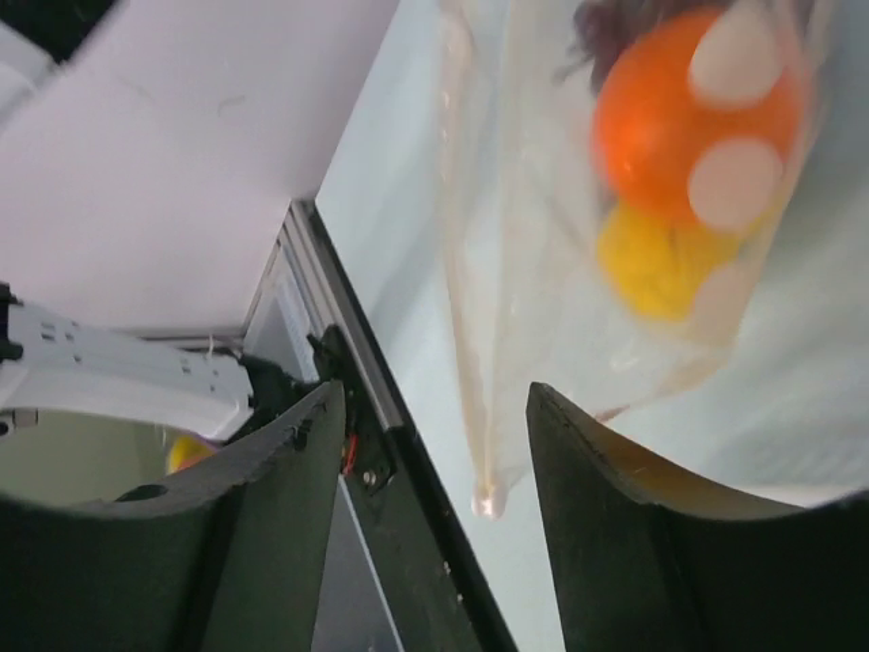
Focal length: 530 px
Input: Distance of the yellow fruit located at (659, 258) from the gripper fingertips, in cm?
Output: Approx. 13.6 centimetres
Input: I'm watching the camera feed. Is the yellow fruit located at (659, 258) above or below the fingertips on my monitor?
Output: Above
